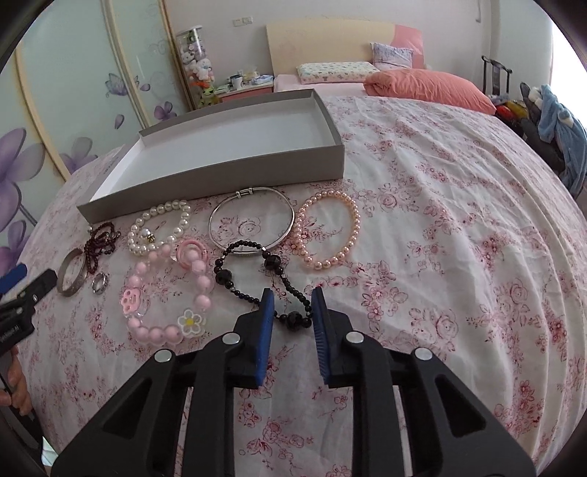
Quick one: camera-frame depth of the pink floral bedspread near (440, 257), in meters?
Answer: 0.133 meters
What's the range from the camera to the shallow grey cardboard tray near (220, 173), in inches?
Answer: 7.1 inches
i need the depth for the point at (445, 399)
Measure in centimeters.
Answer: 4.4 centimeters
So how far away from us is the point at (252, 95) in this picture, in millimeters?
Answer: 1596 millimeters
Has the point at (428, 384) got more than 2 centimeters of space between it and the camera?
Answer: yep
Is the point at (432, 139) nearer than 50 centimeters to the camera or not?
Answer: yep
